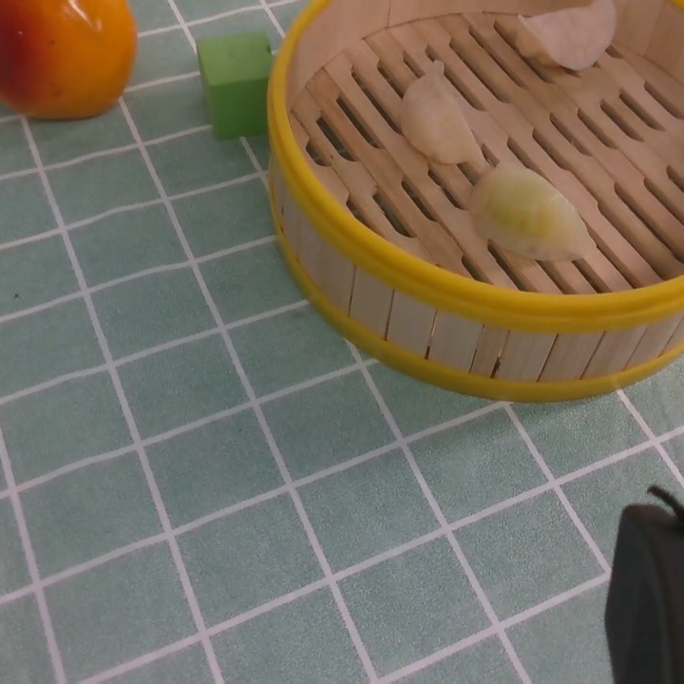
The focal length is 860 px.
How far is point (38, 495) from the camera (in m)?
0.325
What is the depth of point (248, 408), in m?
0.351
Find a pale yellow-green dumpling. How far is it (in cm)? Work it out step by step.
Location: (524, 217)
Edge pixels: (475, 188), (596, 248)
Span in pixels = sqrt((596 - 475)**2 + (248 - 188)**2) = 135 px
Real span ~ 5.8 cm
Distance = focal length * real span / span in pixels = 860 * 5.8 / 135 = 36.9 cm
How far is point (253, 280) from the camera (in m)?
0.388
